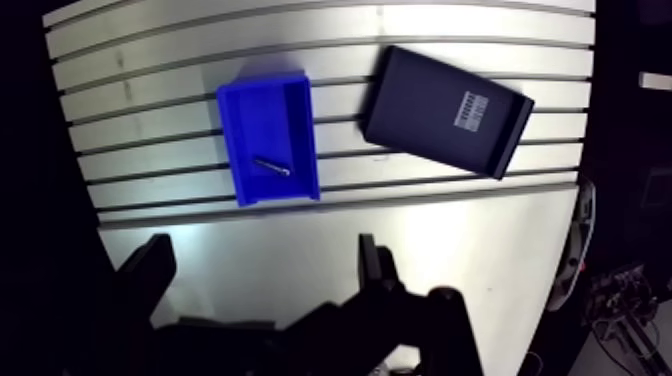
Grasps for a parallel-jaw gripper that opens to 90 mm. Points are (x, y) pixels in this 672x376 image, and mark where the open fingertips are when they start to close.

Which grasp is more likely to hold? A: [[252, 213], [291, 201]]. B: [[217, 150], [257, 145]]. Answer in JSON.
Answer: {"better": "B", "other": "slips"}

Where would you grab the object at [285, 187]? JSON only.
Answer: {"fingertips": [[221, 145], [252, 140]]}

